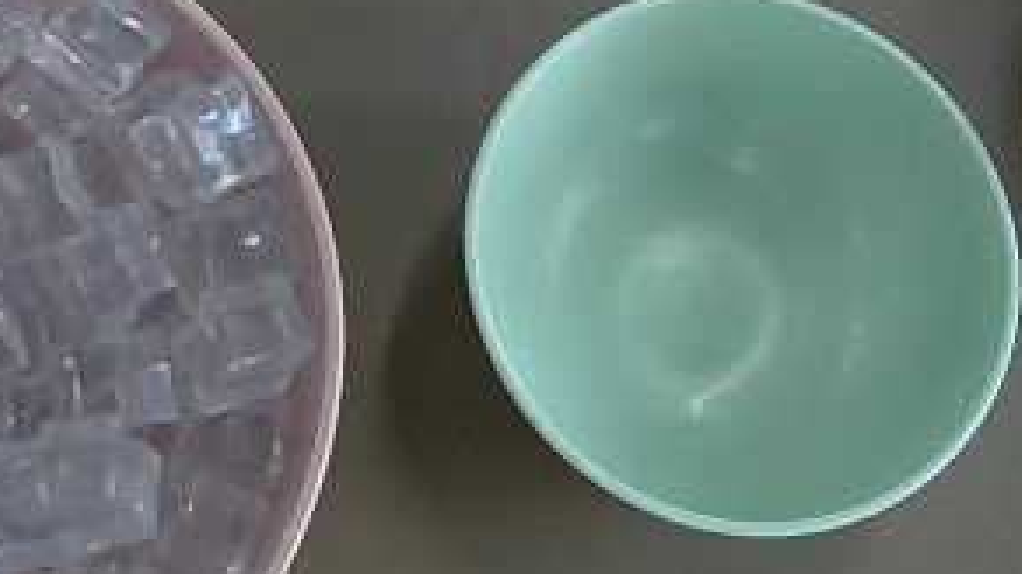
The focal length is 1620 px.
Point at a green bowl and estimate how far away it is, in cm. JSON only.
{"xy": [740, 232], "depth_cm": 43.0}
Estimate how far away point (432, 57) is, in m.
0.454
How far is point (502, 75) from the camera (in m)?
0.455
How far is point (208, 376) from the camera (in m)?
0.347
